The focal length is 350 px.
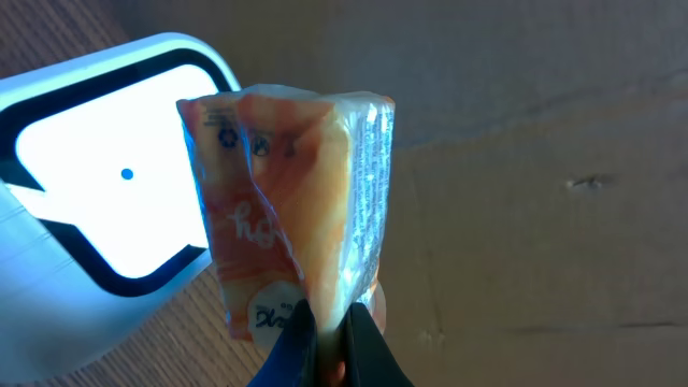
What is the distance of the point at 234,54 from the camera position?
21.4cm

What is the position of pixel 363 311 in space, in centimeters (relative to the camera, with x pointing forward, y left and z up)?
(8.5, -0.6, -2.9)

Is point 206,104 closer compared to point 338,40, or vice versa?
point 206,104

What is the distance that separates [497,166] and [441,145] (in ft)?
0.103

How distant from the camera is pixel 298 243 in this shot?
77 mm

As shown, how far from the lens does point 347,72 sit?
0.639ft

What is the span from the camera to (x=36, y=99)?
0.107 metres

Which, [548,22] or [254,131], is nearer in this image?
[254,131]

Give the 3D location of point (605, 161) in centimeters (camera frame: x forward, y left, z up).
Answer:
(16.7, -12.8, 1.5)

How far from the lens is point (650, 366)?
20.5cm

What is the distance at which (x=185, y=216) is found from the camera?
138 millimetres

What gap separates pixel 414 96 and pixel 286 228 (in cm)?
13.5

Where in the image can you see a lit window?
(108, 184)

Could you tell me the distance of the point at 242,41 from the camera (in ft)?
0.685

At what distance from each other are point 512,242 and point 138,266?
0.189 m

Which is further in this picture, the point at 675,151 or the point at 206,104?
the point at 675,151

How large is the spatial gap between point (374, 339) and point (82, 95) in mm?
122

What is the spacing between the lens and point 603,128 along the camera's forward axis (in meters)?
0.161
